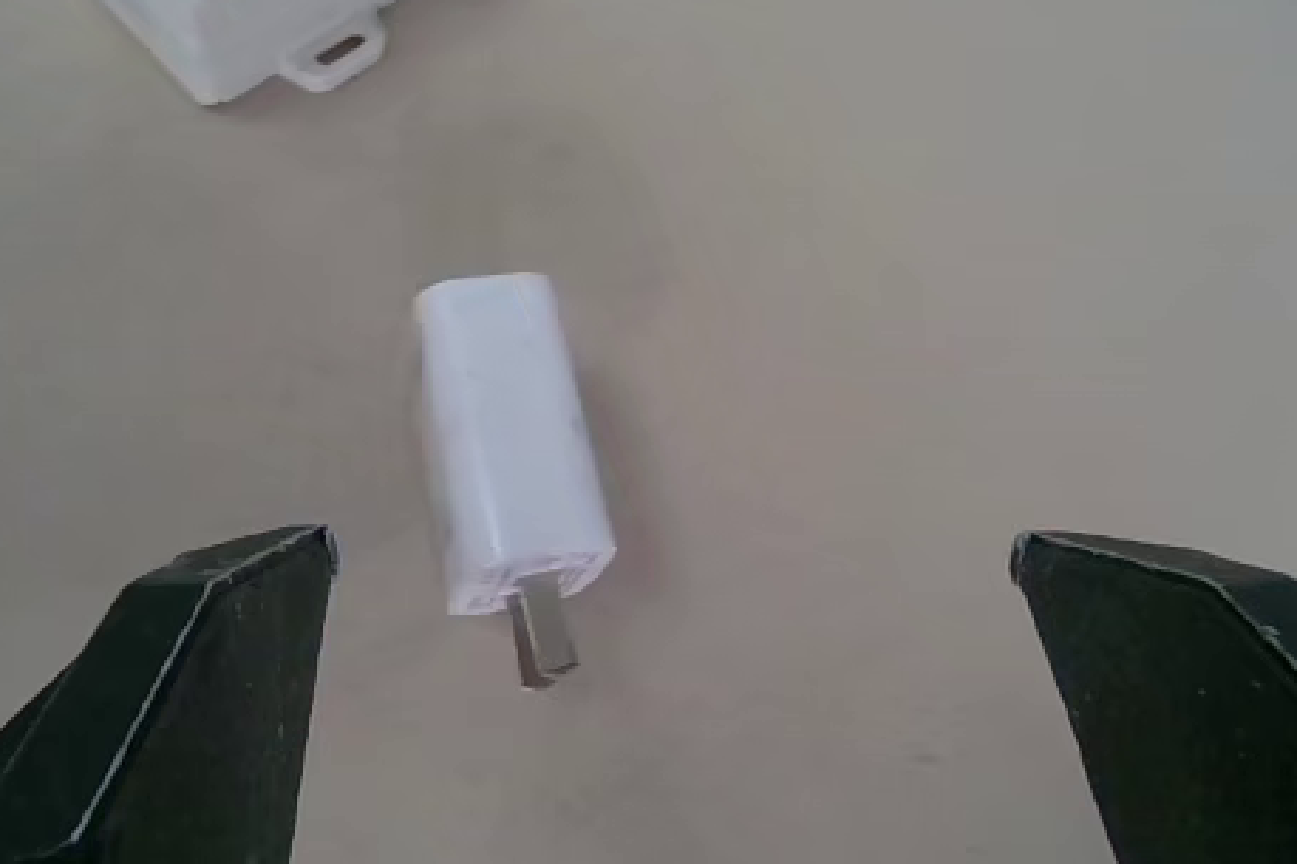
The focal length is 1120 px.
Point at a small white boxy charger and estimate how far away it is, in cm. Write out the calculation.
Location: (519, 497)
Edge pixels: (490, 278), (547, 685)
Size in the image = √((547 − 490)² + (685 − 278)²) = 411 px
True size ≈ 6.4 cm
Distance from the camera = focal length × true size / size in the image = 1120 × 6.4 / 411 = 17.4 cm
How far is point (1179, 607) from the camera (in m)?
0.08
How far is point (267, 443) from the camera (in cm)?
18.4
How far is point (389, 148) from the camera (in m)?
0.21
